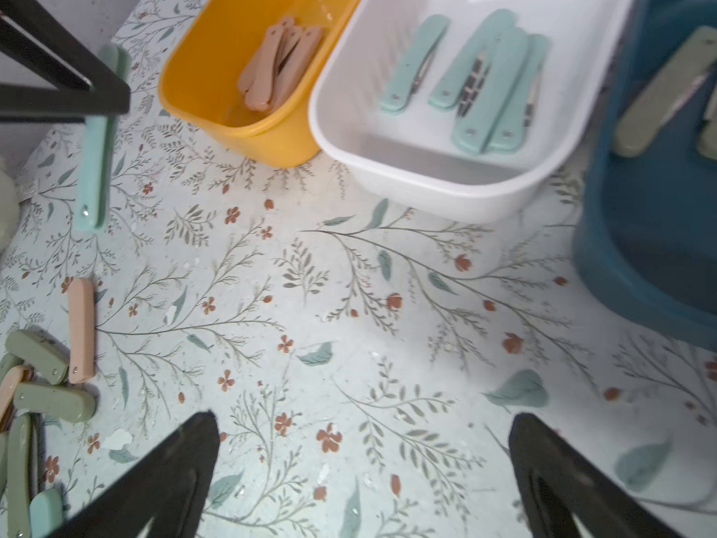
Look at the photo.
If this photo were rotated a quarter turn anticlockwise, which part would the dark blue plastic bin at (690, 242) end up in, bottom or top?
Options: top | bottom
top
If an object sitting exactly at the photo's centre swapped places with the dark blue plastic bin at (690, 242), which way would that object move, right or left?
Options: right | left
right
